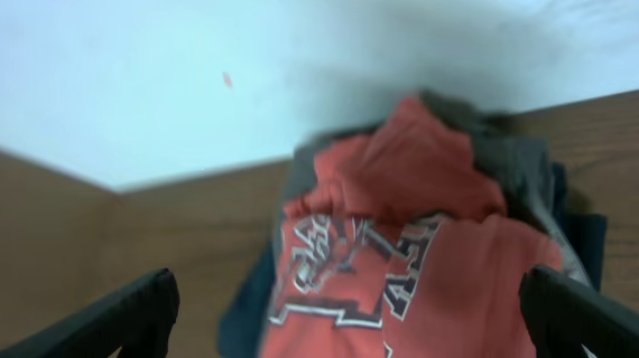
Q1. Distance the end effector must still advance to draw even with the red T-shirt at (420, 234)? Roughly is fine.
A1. 0.11 m.

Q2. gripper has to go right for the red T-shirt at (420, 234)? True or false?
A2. True.

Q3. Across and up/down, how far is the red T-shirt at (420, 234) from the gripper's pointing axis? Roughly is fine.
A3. 0.04 m to the right, 0.07 m down.

